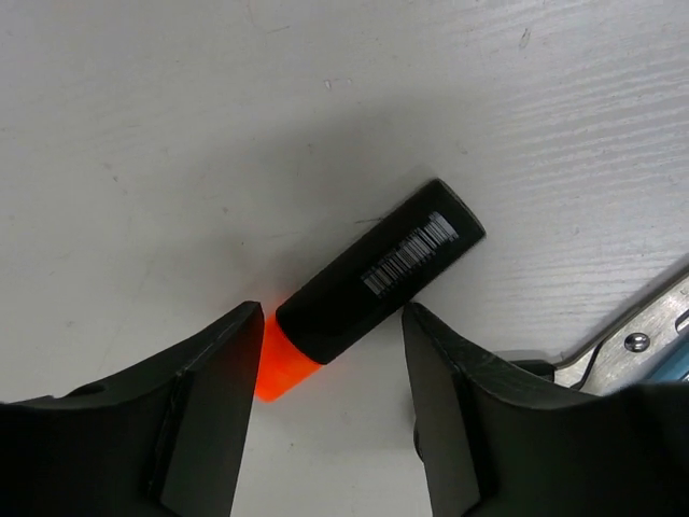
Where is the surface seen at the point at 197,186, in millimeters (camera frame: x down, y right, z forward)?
(-27, -53, 147)

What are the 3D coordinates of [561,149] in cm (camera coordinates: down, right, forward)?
(-3.2, 6.0, 11.6)

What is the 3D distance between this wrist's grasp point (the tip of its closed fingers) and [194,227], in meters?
0.059

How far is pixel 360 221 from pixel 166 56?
8.0 centimetres

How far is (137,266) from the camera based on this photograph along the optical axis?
16.8 cm

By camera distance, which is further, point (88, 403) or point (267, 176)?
point (267, 176)

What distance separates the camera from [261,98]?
0.130m

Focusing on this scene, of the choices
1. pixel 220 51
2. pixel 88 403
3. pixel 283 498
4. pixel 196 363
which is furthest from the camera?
pixel 283 498

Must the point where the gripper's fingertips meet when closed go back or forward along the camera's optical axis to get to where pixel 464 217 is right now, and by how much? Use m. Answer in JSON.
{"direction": "back", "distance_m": 0.029}

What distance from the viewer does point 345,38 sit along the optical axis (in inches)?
4.64

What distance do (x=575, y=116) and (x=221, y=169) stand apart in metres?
0.109

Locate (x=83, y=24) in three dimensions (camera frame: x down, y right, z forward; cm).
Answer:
(-7.7, -8.5, 13.4)

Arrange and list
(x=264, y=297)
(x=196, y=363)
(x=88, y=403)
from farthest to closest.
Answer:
(x=264, y=297)
(x=196, y=363)
(x=88, y=403)

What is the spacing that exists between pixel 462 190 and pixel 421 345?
0.048m

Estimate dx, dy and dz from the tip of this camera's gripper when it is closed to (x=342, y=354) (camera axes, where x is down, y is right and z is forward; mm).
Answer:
(18, 4, 13)

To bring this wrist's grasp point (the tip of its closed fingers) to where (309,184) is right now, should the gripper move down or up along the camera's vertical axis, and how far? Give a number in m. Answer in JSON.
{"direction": "up", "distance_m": 0.042}

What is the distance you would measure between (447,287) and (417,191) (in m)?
0.034

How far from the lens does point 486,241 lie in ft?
0.432

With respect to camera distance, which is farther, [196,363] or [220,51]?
[220,51]

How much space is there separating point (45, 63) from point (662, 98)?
0.619ft

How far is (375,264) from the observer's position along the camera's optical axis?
13.2 cm

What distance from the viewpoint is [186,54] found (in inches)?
5.11

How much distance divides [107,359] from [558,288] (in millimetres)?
193

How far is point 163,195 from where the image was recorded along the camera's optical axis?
15.2cm

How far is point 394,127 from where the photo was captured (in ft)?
0.408

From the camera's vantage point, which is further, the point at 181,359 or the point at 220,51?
the point at 220,51

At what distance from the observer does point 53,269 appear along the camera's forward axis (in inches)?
7.09
